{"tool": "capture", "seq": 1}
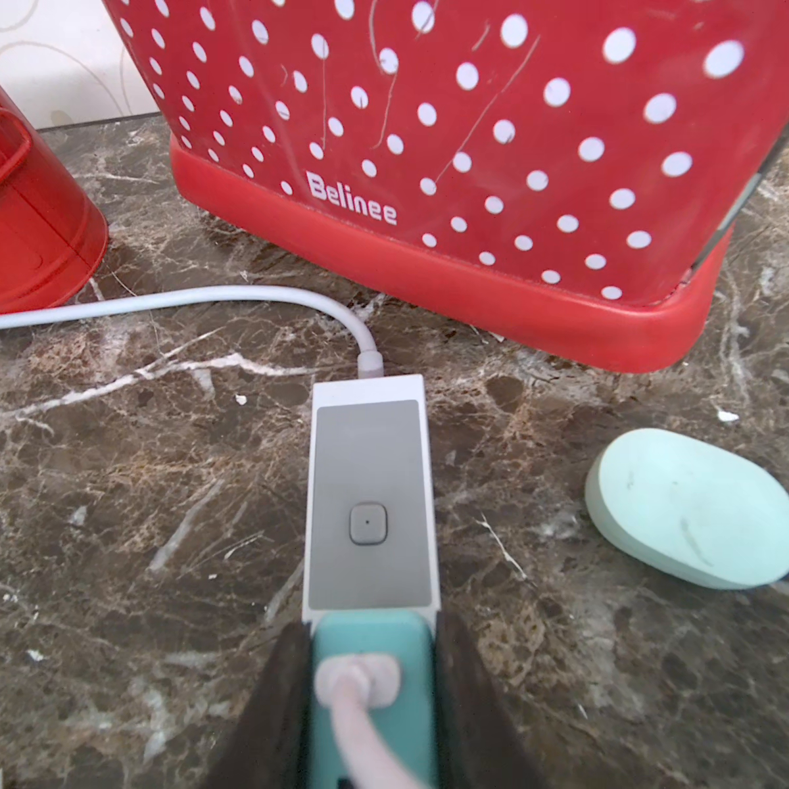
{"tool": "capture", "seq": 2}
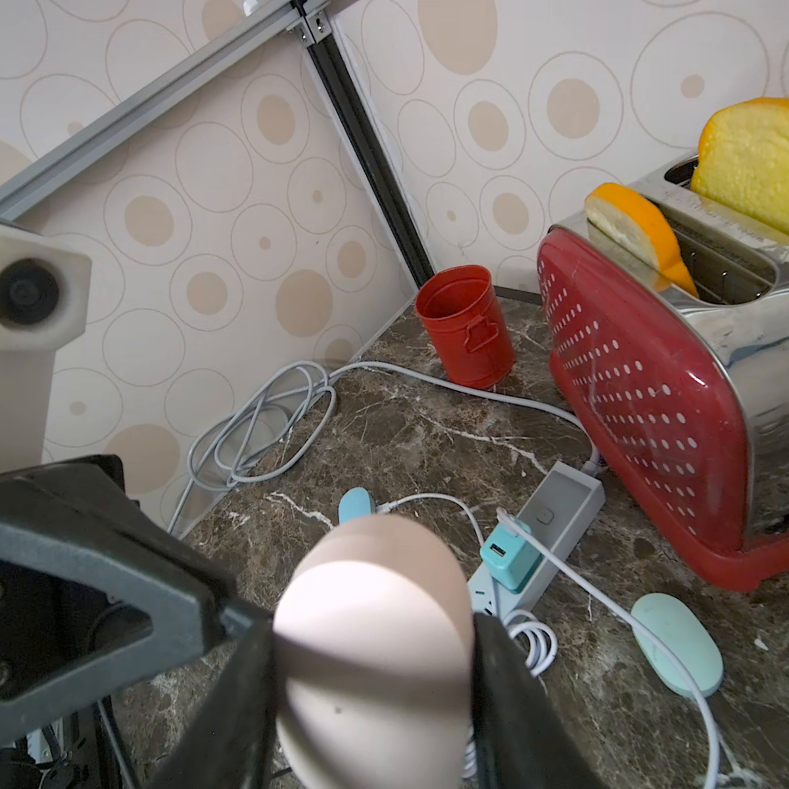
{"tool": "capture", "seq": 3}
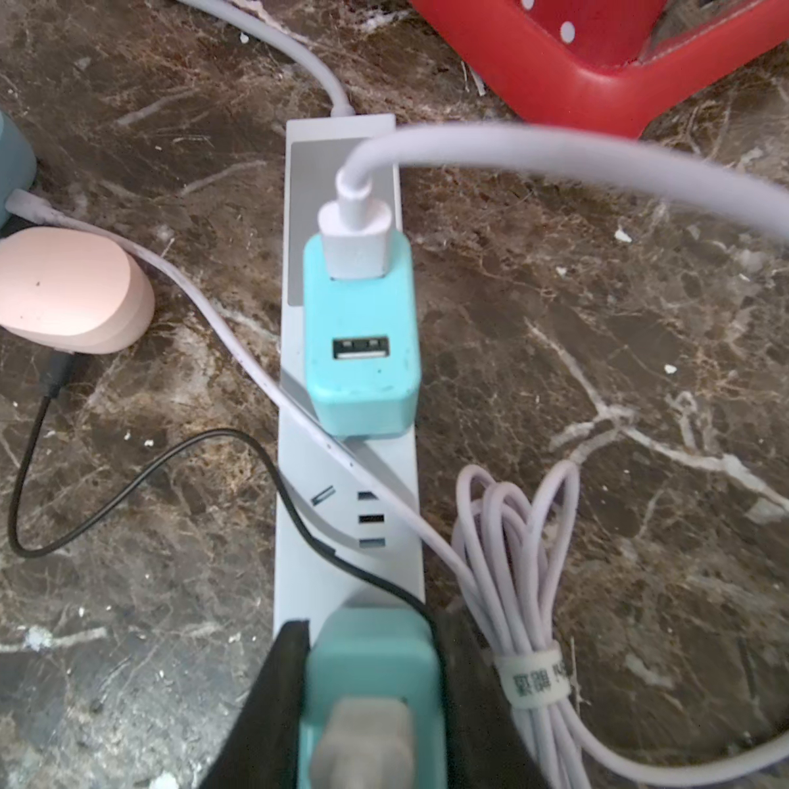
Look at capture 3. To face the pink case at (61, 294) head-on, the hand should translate 11.4 centimeters to the left and 4.6 centimeters up.
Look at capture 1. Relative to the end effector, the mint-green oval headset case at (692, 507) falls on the right.
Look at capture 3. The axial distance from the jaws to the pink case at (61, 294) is 9.3 centimeters.
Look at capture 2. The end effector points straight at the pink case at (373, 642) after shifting 0.1 centimeters to the left and 1.3 centimeters up.
